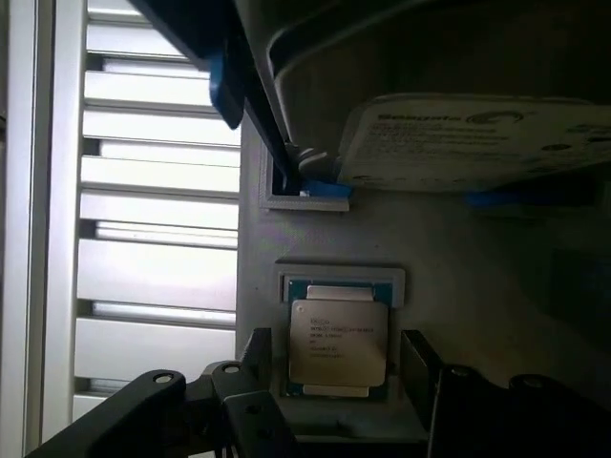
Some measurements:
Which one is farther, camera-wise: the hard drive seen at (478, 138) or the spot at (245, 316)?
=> The spot at (245, 316)
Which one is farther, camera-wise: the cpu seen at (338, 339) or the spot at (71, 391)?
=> The spot at (71, 391)
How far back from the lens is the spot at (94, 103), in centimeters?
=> 18.0 centimeters
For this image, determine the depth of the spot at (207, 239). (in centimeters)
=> 18.1 centimeters
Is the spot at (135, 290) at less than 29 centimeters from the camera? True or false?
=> True
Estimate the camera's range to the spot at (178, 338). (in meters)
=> 0.184 meters
